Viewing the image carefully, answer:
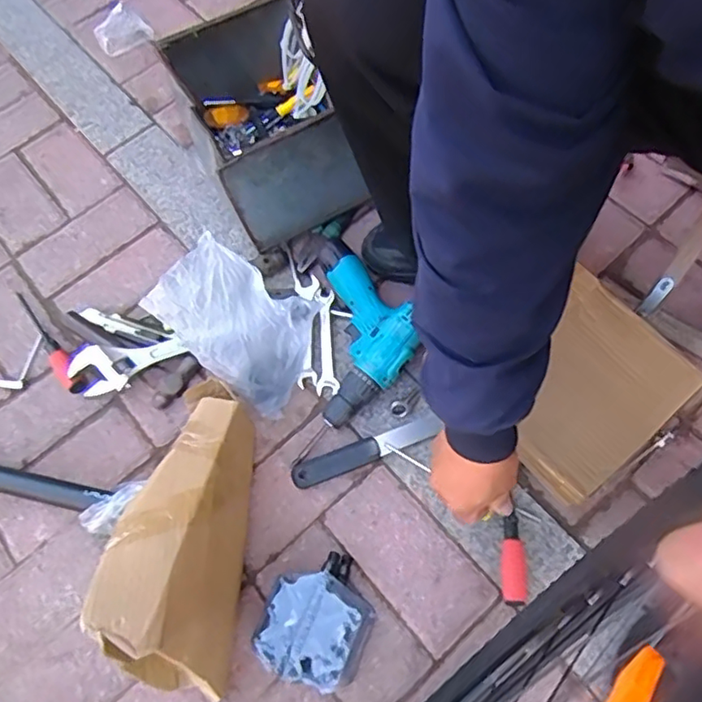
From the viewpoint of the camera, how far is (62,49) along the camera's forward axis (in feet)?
3.52

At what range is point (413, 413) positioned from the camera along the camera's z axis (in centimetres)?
73.9

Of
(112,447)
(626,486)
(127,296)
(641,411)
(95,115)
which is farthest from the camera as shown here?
(95,115)

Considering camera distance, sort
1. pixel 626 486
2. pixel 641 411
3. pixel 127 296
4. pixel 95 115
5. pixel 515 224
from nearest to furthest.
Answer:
pixel 515 224
pixel 641 411
pixel 626 486
pixel 127 296
pixel 95 115

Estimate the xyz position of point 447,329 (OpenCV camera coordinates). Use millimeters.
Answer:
(72, -16, 439)

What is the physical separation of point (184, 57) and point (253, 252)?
11.00 inches

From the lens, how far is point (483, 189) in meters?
0.35

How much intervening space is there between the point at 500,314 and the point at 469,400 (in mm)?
92

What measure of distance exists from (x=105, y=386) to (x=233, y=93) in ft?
1.63

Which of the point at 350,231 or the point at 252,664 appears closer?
the point at 252,664

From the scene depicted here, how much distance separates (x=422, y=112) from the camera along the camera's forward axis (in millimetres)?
355

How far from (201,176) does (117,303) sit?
241mm

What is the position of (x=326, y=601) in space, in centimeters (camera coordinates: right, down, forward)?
(-2.5, 26.0, 62.5)

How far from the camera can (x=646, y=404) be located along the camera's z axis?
61.6cm

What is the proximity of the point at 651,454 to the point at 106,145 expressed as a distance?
36.39 inches

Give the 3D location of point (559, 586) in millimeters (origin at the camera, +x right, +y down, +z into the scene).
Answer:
(182, 204, 513)

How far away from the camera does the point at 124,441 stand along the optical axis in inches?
30.38

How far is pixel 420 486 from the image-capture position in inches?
27.85

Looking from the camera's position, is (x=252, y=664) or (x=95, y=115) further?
(x=95, y=115)

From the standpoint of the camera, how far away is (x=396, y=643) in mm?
640

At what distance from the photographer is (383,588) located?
66.4 cm

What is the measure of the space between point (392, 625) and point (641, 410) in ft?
1.16

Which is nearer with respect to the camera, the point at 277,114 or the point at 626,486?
the point at 626,486
